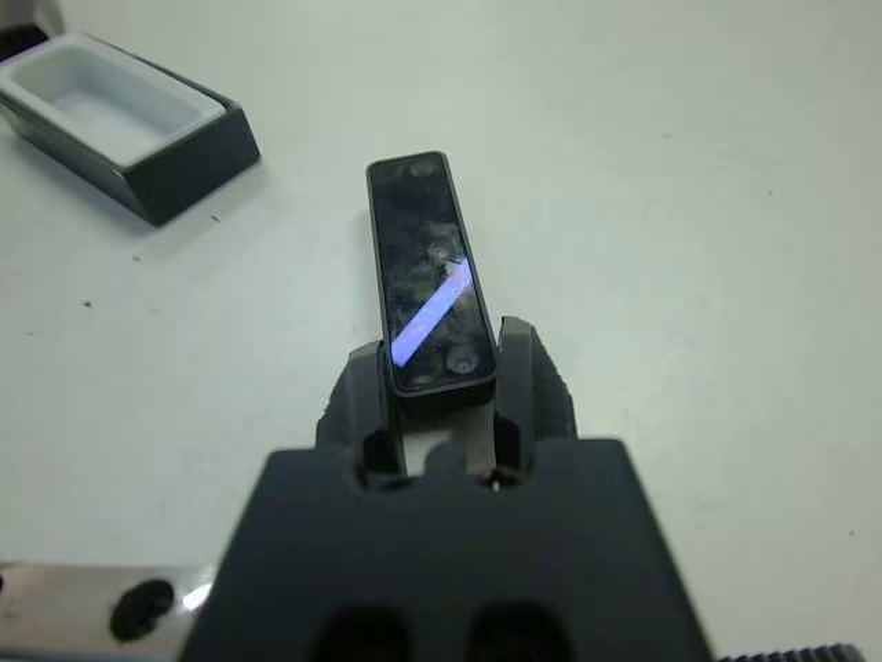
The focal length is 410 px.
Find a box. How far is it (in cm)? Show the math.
Location: (102, 111)
Edge pixels: (85, 180), (159, 68)
Span in the image = sqrt((159 - 85)**2 + (180 - 68)**2) = 134 px
Actual span ~ 5.1 cm
Depth = focal length * actual span / span in the image = 410 * 5.1 / 134 = 15.6 cm
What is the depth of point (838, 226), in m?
0.153
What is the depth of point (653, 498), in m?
0.101
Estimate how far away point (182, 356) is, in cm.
11.7
